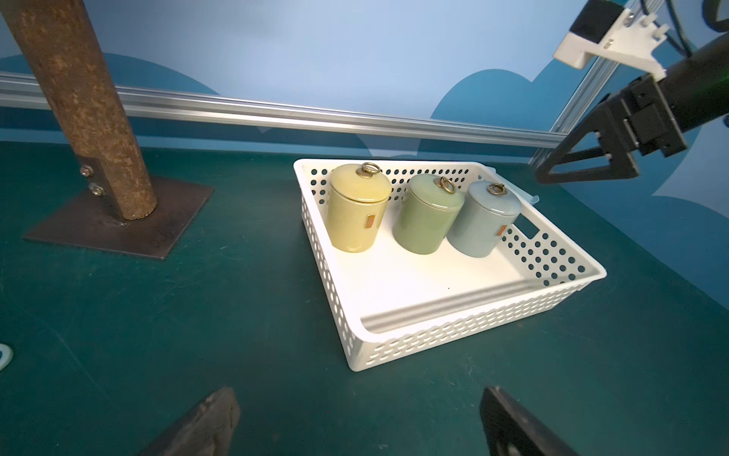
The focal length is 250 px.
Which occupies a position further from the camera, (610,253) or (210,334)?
(610,253)

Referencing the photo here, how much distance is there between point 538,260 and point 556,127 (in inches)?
21.13

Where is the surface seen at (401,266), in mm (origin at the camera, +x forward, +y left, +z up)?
(347, -57, -26)

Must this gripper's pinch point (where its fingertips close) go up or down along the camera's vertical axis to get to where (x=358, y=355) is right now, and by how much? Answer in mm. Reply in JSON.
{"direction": "down", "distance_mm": 34}

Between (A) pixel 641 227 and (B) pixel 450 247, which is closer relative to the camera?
(B) pixel 450 247

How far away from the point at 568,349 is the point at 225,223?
0.46 metres

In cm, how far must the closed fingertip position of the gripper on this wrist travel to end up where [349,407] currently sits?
15.5

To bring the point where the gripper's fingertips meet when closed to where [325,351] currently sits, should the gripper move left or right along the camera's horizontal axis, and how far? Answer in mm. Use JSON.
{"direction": "left", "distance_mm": 34}

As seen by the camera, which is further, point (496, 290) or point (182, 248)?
point (496, 290)

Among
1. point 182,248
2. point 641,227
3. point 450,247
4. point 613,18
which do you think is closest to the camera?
point 613,18

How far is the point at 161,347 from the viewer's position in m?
0.23

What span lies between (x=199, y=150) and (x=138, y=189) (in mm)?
175

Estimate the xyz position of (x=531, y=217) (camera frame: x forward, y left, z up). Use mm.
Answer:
(371, -251, 40)

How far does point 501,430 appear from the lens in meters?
0.08

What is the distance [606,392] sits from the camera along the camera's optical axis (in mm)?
289

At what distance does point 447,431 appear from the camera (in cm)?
23.0

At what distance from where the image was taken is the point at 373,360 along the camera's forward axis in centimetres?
23.9

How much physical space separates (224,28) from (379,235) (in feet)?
1.22

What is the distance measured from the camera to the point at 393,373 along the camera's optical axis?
0.25m

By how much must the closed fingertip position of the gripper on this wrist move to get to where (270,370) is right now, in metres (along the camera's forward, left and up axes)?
(0.138, 0.081, -0.054)

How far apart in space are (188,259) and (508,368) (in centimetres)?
37.8

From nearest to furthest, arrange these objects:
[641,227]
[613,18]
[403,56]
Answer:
[613,18] → [403,56] → [641,227]

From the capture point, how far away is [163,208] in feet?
1.09

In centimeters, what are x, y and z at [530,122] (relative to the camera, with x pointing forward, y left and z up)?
(67.8, -45.6, 31.0)

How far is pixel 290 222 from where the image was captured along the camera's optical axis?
365mm

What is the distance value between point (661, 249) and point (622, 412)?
48.9cm

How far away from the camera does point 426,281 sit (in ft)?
1.11
